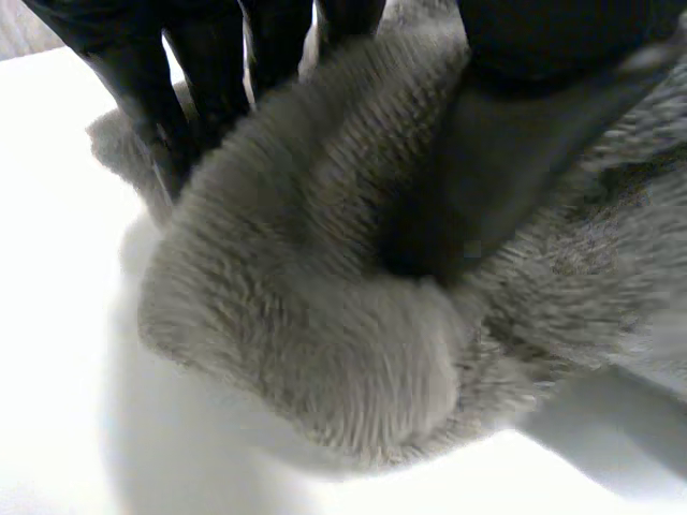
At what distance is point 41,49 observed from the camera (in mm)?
510
